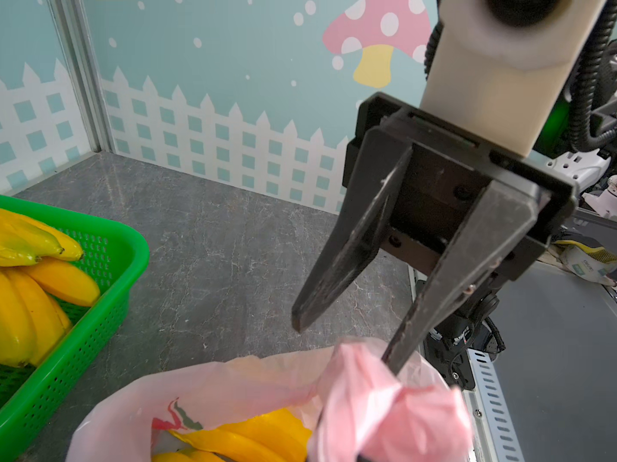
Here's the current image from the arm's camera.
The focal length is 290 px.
### What's the forward offset of the green basket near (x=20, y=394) from the fingertips along the tool axis?
[a] 4.4 cm
[b] 8.6 cm
[c] 2.2 cm
[d] 1.1 cm
b

### How much further along its pointing direction must the tool tip go to reach the level of the yellow banana near (x=57, y=275)?
[a] 4.8 cm
[b] 45.2 cm
[c] 10.1 cm
[d] 21.4 cm
d

### Should the end effector go left or right so it's aligned with the yellow banana near (x=57, y=275)?
[a] right
[b] left
b

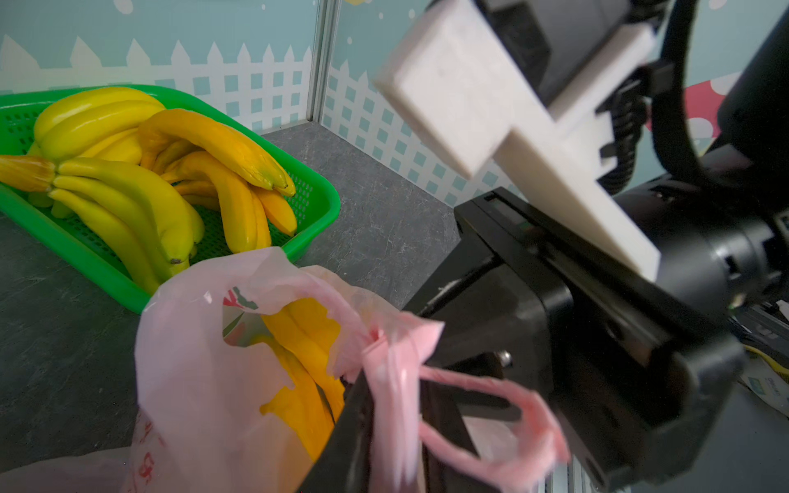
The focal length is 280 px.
### What's the forward offset of the green basket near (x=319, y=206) from the fingertips along the tool axis?
[a] 33.6 cm
[b] 63.6 cm
a

### Should the end effector go left or right so it's aligned with the green basket?
[a] right
[b] left
b

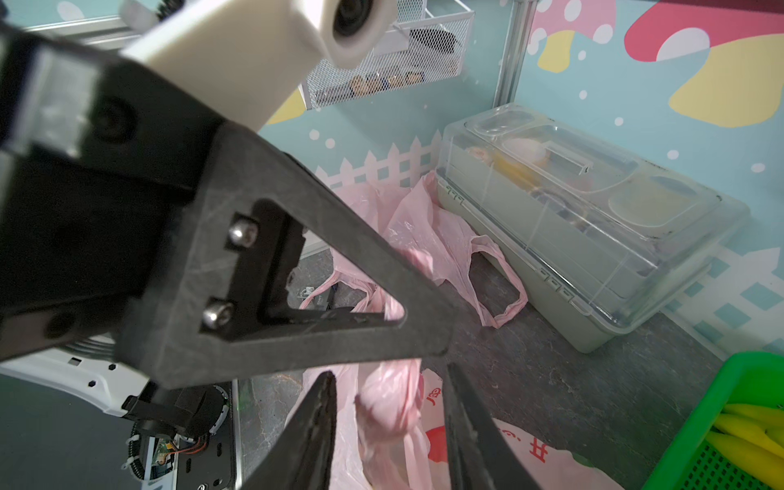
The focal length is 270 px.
### What's the forward offset of the green basket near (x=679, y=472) from the fingertips along the tool axis?
[a] 36.5 cm
[b] 18.0 cm
[c] 8.9 cm
[d] 73.8 cm
c

### Should the end effector go left or right so it's aligned with the green basket?
[a] right
[b] left
a

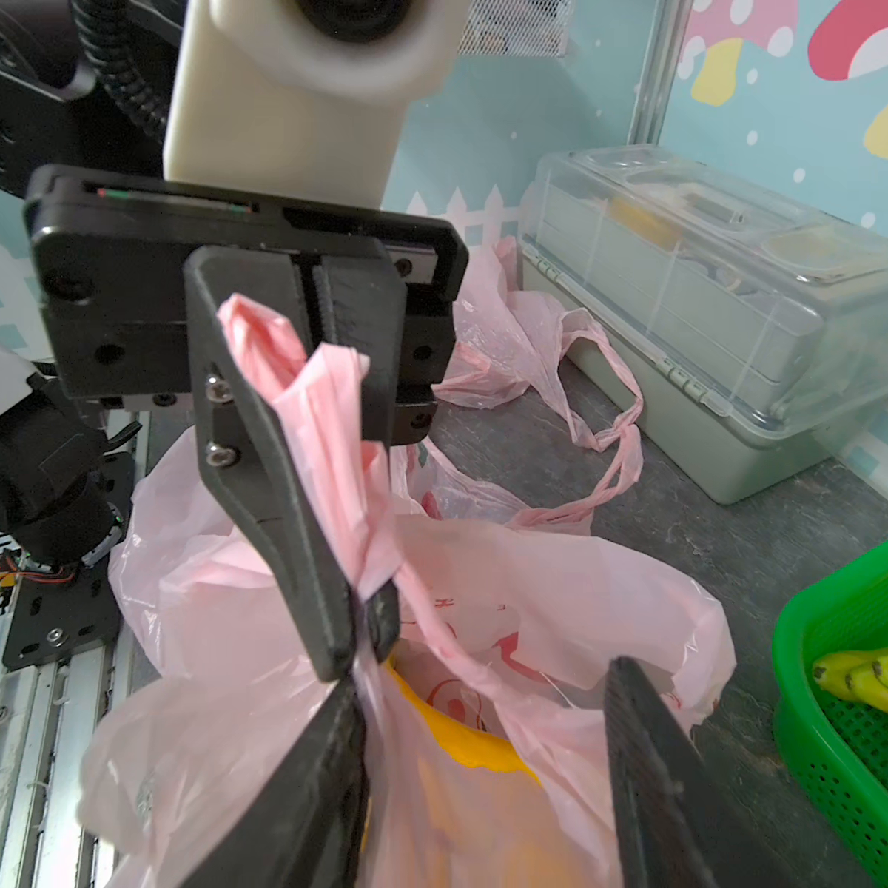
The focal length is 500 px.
### What's the forward offset of the green basket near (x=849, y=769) from the fingertips along the tool axis?
[a] 41.6 cm
[b] 9.7 cm
[c] 20.0 cm
[d] 4.7 cm
b

### Should the end effector go left or right so it's aligned with the green basket?
[a] left
[b] right
b

